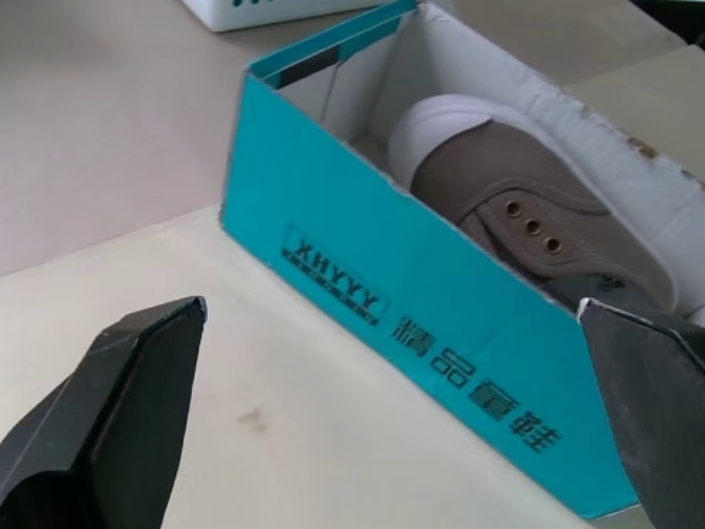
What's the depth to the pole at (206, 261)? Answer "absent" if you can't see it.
absent

